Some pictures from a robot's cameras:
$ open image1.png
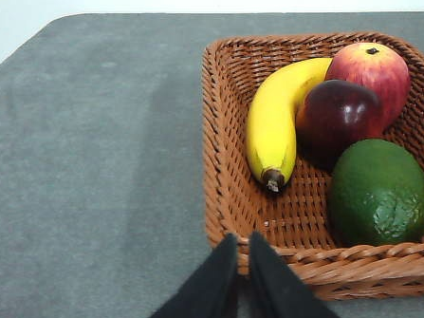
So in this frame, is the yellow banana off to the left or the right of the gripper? Right.
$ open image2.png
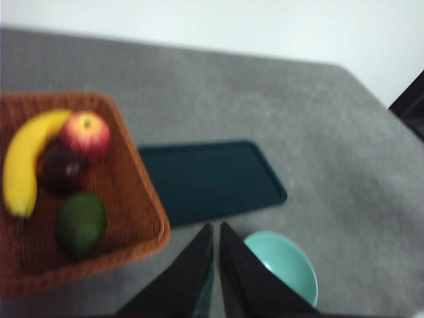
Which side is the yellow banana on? Left.
